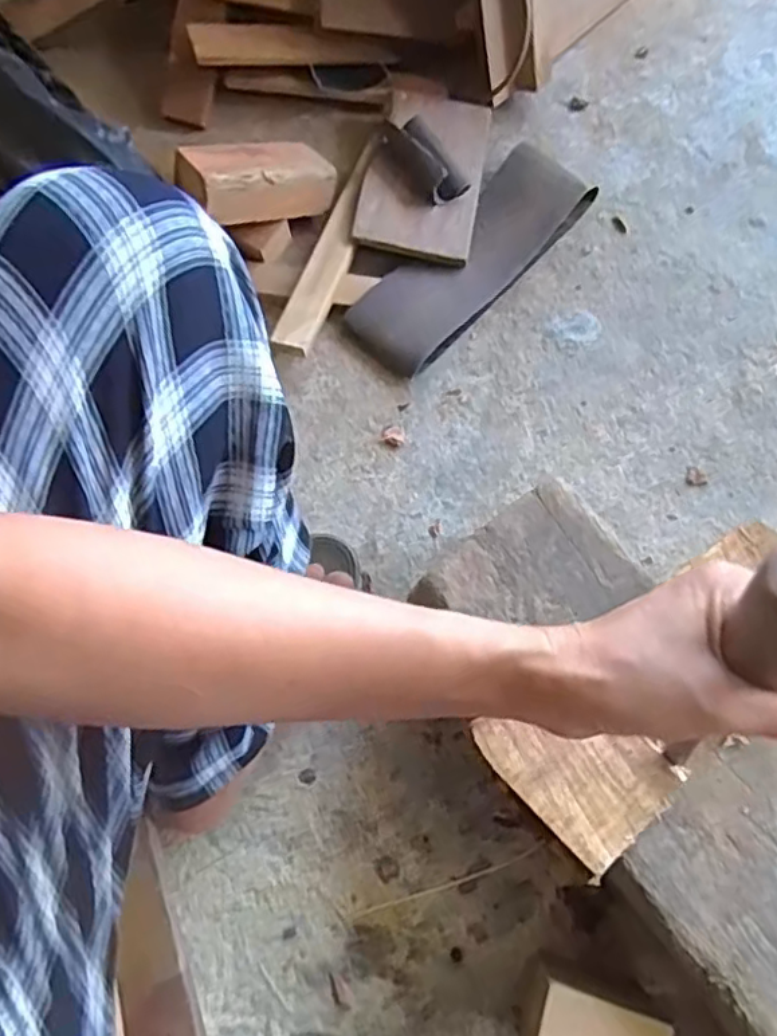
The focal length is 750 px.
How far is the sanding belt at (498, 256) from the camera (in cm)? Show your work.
Opposite edges: (368, 354), (563, 166)
Real size ≈ 27.5 cm
Size in pixels = √((563 − 368)² + (354 − 166)²) = 271 px
Depth = focal length × real size / size in pixels = 750 × 27.5 / 271 = 76.1 cm
